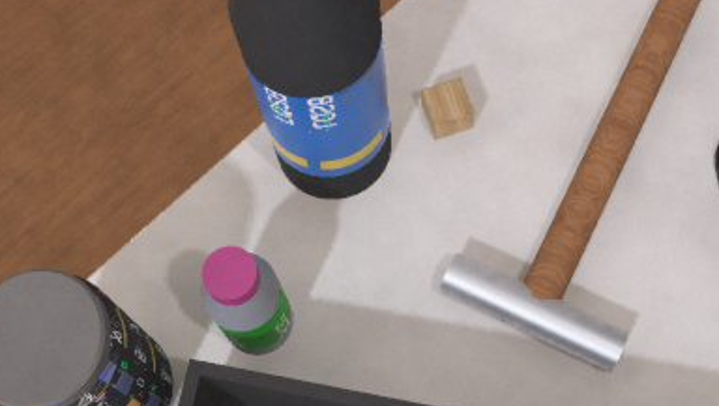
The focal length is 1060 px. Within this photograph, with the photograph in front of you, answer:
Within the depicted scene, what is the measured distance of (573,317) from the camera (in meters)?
0.625

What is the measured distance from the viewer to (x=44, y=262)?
1.683 metres

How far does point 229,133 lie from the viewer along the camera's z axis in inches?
68.57

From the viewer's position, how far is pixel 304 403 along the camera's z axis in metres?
0.594
